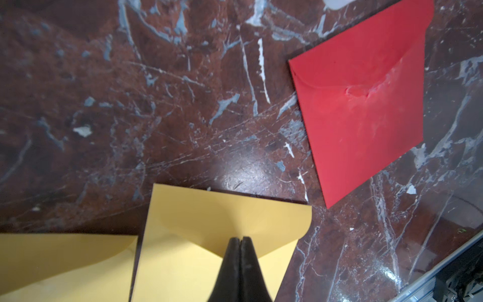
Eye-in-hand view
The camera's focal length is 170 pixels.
1. Should a gripper that must stay clear of the red envelope near (359,76) avoid moving left from the yellow envelope near (195,219), as seen by the camera?
No
2. Printed on a clear overhead transparency and flipped over, which side of the red envelope near (359,76) would the yellow envelope near (195,219) show up on, left or right?
Right
